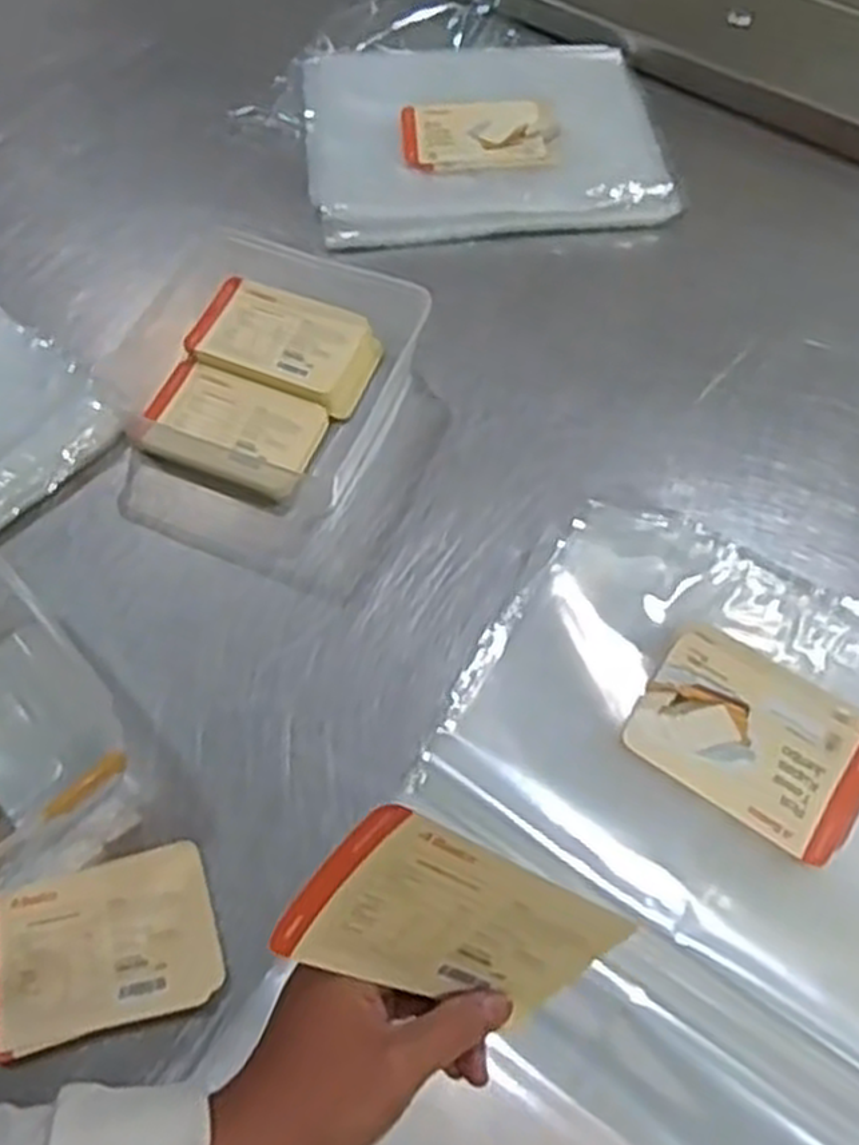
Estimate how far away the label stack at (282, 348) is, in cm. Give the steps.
Edges: (207, 306), (371, 379)
Actual span ≈ 14.4 cm
Span in pixels = √((371 − 207)² + (379 − 306)²) = 180 px
Focal length ≈ 1010 px
Depth = focal length × actual span / span in pixels = 1010 × 14.4 / 180 = 80.8 cm
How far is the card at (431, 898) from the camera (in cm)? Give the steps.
Edges: (325, 858), (574, 982)
Actual span ≈ 11.0 cm
Span in pixels = √((574 − 325)² + (982 − 858)²) = 278 px
Depth = focal length × actual span / span in pixels = 1010 × 11.0 / 278 = 40.0 cm
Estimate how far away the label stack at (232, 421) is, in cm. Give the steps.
Edges: (152, 399), (311, 461)
Actual span ≈ 13.0 cm
Span in pixels = √((311 − 152)² + (461 − 399)²) = 171 px
Depth = focal length × actual span / span in pixels = 1010 × 13.0 / 171 = 76.8 cm
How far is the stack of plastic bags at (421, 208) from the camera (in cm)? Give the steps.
Edges: (305, 157), (655, 131)
Actual span ≈ 33.5 cm
Span in pixels = √((655 − 305)² + (157 − 131)²) = 351 px
Depth = focal length × actual span / span in pixels = 1010 × 33.5 / 351 = 96.4 cm
